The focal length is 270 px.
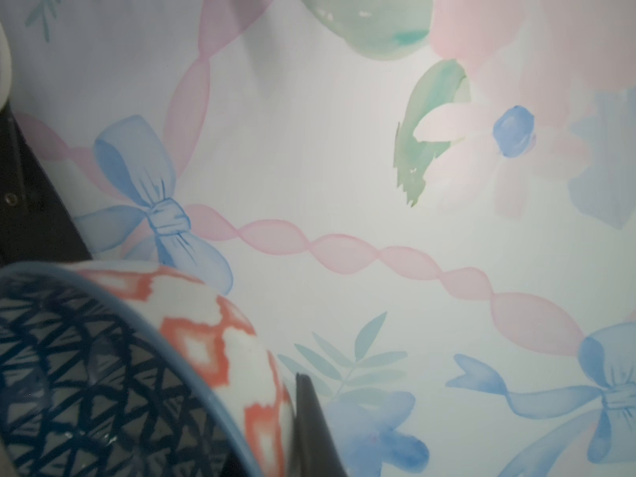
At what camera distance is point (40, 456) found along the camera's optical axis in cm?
9.2

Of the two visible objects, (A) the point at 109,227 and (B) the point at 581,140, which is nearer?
(A) the point at 109,227

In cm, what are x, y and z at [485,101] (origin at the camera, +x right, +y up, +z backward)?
(11.0, 8.6, -19.5)

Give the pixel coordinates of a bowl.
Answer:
(94, 371)

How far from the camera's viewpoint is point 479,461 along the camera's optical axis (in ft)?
0.917

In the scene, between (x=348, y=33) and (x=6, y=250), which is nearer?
(x=6, y=250)

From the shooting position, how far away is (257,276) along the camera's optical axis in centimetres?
21.2

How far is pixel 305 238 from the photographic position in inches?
8.17

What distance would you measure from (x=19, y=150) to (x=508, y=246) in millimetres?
304

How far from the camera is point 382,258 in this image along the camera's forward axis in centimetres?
21.8

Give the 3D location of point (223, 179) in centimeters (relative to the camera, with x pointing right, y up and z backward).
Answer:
(-7.1, 4.1, -19.0)

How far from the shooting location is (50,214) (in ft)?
0.362

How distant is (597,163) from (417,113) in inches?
5.14

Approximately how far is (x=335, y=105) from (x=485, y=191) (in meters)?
0.124

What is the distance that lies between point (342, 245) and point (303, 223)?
0.114 feet

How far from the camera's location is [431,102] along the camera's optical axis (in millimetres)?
192

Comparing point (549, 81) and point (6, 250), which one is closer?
point (6, 250)

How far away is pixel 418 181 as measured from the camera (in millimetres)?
205
